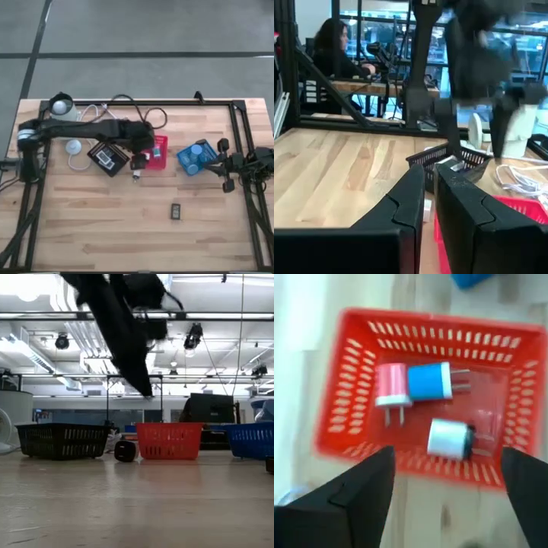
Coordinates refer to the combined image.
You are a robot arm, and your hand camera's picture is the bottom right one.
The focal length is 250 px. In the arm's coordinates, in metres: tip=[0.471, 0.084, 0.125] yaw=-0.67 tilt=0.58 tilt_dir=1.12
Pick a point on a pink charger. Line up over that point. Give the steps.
Pink charger: pixel (392, 386)
Where the gripper would land: (455, 461)
Gap right in the picture ≈ -0.049 m
Gap up in the picture ≈ 0.061 m
Picture right, in the arm's axes = (cos(yaw), sin(yaw)) = (cos(-0.67), sin(-0.67)) = (0.784, -0.621)
Picture up, in the arm's axes = (-sin(yaw), cos(yaw)) = (0.621, 0.784)
Move = gap right × picture right + gap up × picture up = -0.049 × (0.784, -0.621) + 0.061 × (0.621, 0.784) = (-0.001, 0.078) m
Target = tip + move = (0.471, 0.084) + (-0.001, 0.078) = (0.470, 0.162) m
Length of the move = √((-0.001)² + 0.078²) = 0.078 m
Lined up already (within 0.02 m)? 0.078 ≥ 0.02, so no
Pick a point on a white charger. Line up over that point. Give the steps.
White charger: pixel (448, 438)
Where the gripper would land: (455, 461)
Gap right in the picture ≈ -0.004 m
Gap up in the picture ≈ 0.017 m
Picture right, in the arm's axes = (cos(yaw), sin(yaw)) = (cos(-0.67), sin(-0.67)) = (0.784, -0.621)
Picture up, in the arm's axes = (-sin(yaw), cos(yaw)) = (0.621, 0.784)
Move = gap right × picture right + gap up × picture up = -0.004 × (0.784, -0.621) + 0.017 × (0.621, 0.784) = (0.007, 0.016) m
Target = tip + move = (0.471, 0.084) + (0.007, 0.016) = (0.478, 0.100) m
Length of the move = √(0.007² + 0.016²) = 0.017 m
Lined up already (within 0.02 m)? 0.017 < 0.02, so yes
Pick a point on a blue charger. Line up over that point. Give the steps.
Blue charger: pixel (431, 382)
Where the gripper would land: (455, 461)
Gap right in the picture ≈ -0.017 m
Gap up in the picture ≈ 0.062 m
Picture right, in the arm's axes = (cos(yaw), sin(yaw)) = (cos(-0.67), sin(-0.67)) = (0.784, -0.621)
Picture up, in the arm's axes = (-sin(yaw), cos(yaw)) = (0.621, 0.784)
Move = gap right × picture right + gap up × picture up = -0.017 × (0.784, -0.621) + 0.062 × (0.621, 0.784) = (0.025, 0.059) m
Target = tip + move = (0.471, 0.084) + (0.025, 0.059) = (0.496, 0.143) m
Length of the move = √(0.025² + 0.059²) = 0.064 m
Lined up already (within 0.02 m)? 0.064 ≥ 0.02, so no
